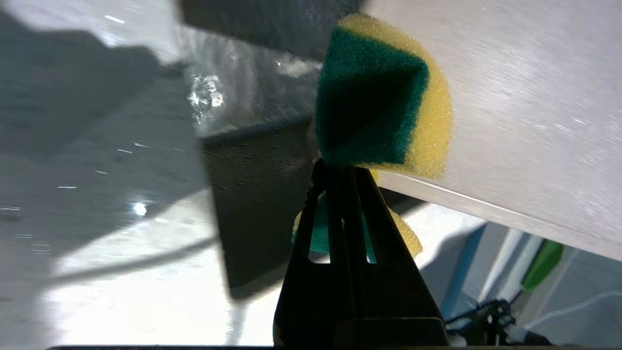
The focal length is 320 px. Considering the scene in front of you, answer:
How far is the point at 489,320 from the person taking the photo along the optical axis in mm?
604

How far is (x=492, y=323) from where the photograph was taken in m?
0.60

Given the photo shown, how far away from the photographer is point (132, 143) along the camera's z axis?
0.12 meters

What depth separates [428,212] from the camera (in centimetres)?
30.3

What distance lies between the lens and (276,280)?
21.9 centimetres

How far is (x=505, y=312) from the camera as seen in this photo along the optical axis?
618 mm

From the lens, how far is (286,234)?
25.8 cm
